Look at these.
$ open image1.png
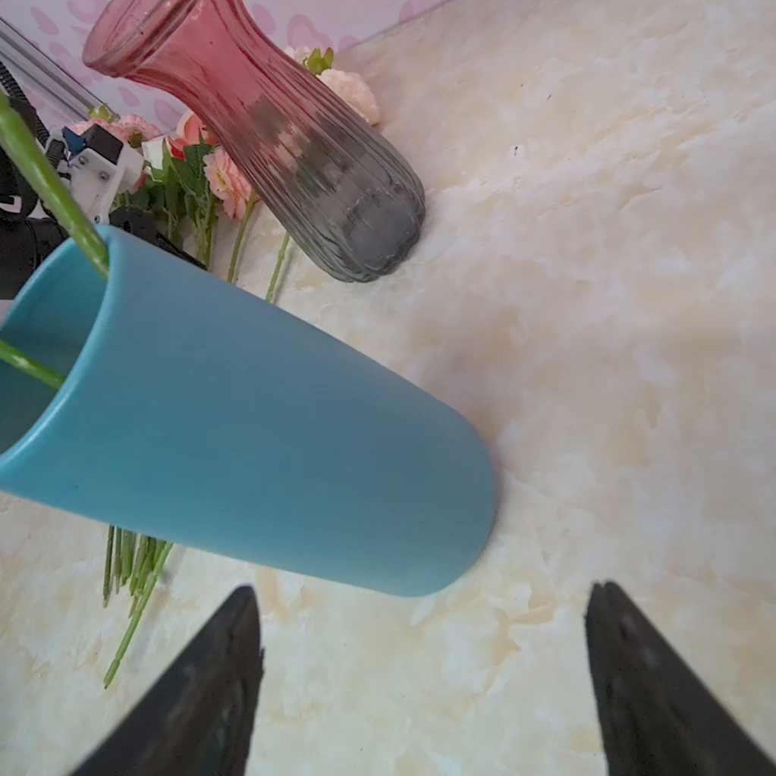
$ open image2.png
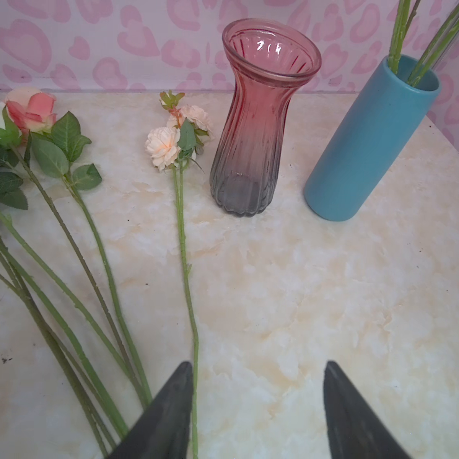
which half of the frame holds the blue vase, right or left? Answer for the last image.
Right

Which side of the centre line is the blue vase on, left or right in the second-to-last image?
Left

